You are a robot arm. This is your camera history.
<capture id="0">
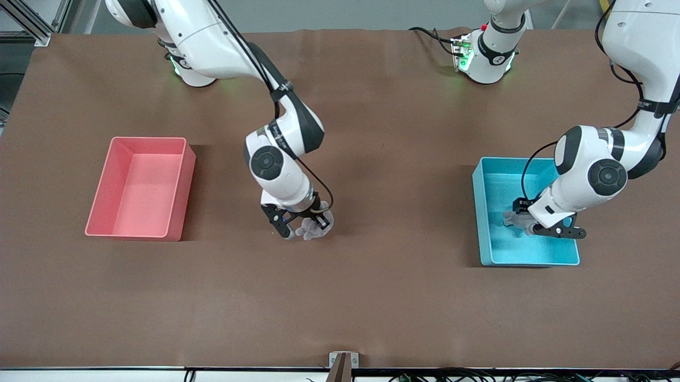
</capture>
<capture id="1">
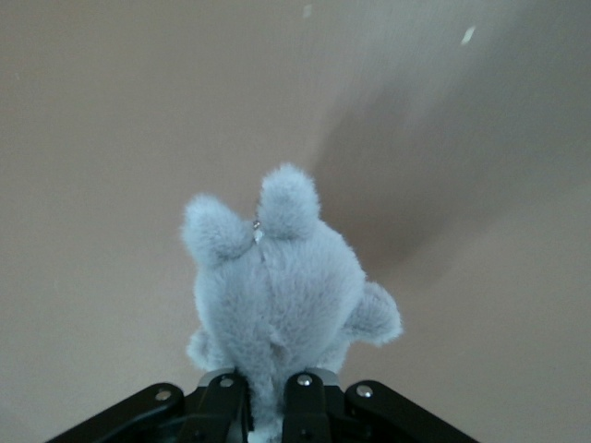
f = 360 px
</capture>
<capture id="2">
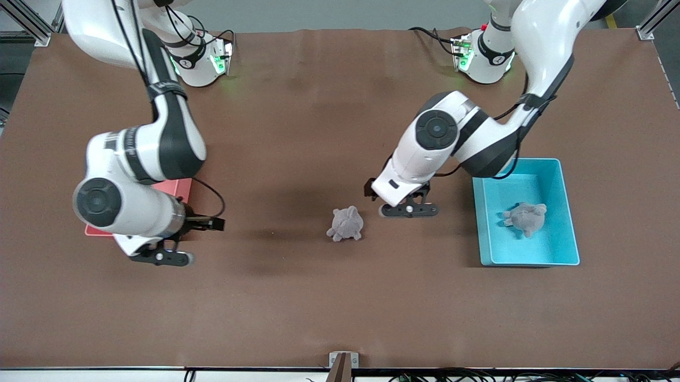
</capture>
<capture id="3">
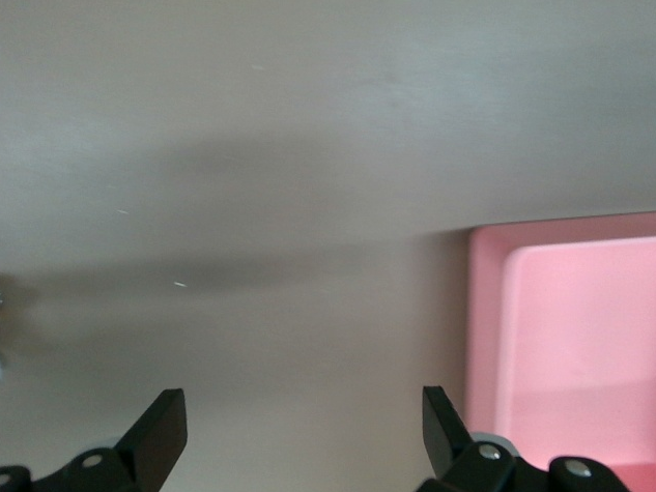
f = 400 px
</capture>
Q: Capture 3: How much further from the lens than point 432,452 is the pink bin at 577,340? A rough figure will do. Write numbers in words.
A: two hundred seventy-nine millimetres
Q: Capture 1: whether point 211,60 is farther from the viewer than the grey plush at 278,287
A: yes
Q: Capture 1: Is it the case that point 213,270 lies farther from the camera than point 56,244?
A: no
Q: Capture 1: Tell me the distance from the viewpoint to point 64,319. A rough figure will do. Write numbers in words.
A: two hundred eighty-six millimetres
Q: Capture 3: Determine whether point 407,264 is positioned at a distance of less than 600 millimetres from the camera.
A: yes
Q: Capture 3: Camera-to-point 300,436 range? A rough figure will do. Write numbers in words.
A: four hundred forty-five millimetres
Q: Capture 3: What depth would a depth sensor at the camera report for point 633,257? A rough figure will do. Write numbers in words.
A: three hundred eighty-eight millimetres
